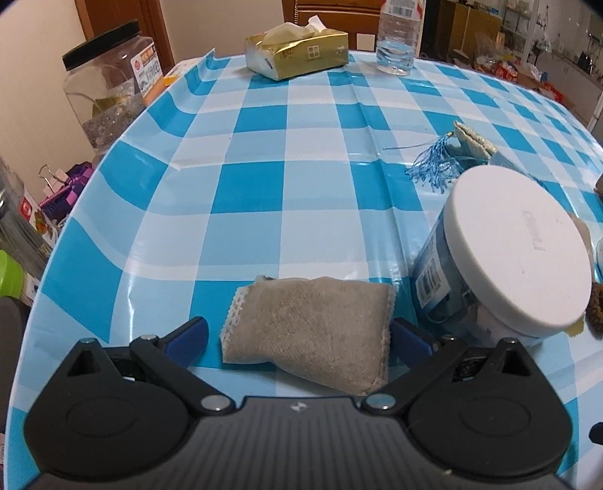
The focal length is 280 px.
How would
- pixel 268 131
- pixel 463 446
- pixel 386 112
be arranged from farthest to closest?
pixel 386 112 → pixel 268 131 → pixel 463 446

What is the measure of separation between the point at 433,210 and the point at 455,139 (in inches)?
4.11

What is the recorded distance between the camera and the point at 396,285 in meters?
0.17

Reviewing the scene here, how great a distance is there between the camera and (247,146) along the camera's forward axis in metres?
0.25

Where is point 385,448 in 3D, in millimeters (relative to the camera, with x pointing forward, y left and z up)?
(44, -17, -38)

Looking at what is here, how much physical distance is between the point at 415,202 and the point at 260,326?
0.499 feet

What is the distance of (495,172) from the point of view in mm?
125

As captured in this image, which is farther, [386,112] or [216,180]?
[386,112]

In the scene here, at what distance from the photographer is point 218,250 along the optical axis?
0.19 m

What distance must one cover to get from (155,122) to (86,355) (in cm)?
25.9

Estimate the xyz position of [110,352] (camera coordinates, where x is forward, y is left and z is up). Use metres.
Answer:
(0.079, 0.068, -0.035)

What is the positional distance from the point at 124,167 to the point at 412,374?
241 millimetres

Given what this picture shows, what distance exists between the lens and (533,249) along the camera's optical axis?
98 mm

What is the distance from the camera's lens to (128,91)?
21.5 cm

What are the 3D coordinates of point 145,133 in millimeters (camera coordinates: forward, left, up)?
(230, 152, 118)

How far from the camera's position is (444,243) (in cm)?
12.0

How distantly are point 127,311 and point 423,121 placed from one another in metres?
0.34

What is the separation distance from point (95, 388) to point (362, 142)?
10.59 inches

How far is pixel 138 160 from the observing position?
21.0cm

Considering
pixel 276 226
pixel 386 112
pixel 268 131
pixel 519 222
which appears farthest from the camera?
pixel 386 112

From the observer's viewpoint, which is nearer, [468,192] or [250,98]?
[468,192]

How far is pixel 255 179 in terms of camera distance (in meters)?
0.23
